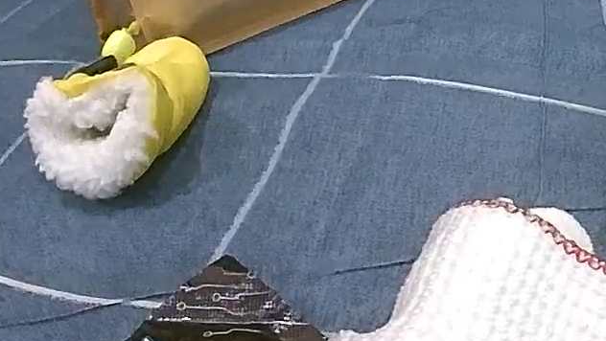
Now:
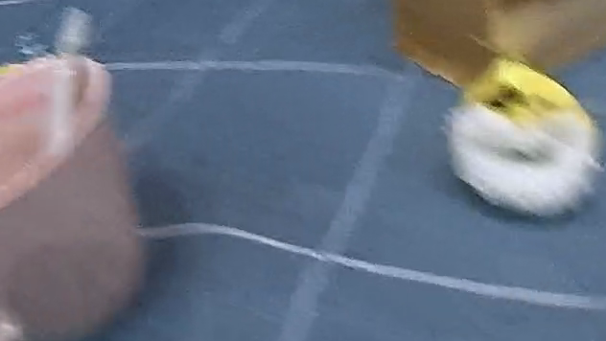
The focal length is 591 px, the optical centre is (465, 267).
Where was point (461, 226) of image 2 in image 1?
[38, 215]
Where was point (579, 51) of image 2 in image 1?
[287, 16]
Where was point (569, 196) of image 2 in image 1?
[124, 175]
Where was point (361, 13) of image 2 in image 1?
hidden
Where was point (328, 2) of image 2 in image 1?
out of view
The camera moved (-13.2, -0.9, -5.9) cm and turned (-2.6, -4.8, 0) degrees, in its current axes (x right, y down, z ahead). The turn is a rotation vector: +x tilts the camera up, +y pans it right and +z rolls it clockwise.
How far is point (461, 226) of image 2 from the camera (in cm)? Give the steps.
Same point in image 1: (38, 215)
Lens distortion: too large to triangulate
Estimated depth ≈ 23.4 cm
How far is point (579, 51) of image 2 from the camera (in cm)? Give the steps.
Same point in image 1: (287, 16)
Lens distortion: too large to triangulate
Estimated depth ≈ 31.4 cm
